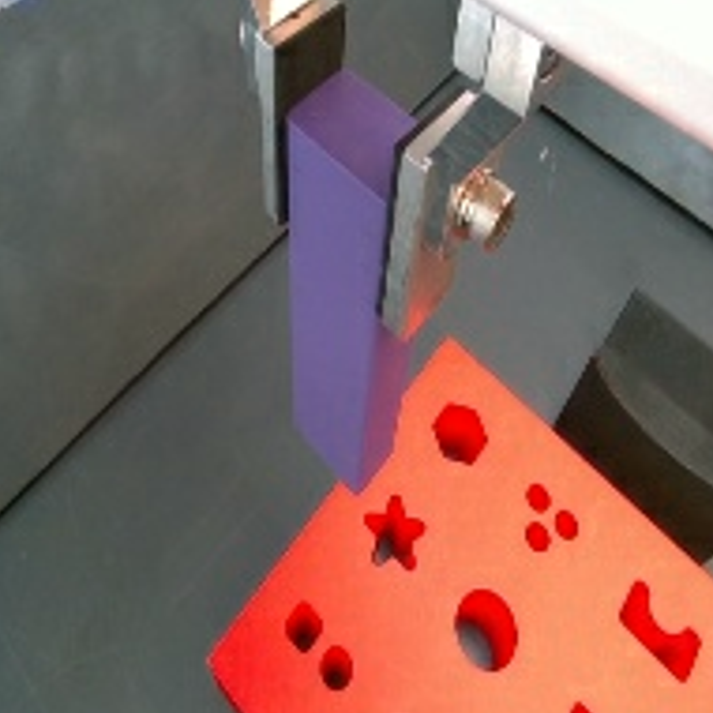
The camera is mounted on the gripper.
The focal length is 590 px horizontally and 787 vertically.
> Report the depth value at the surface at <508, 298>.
Roughly 50.3 cm
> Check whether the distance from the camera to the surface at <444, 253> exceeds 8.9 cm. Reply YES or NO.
YES
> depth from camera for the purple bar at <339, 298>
Roughly 15.7 cm
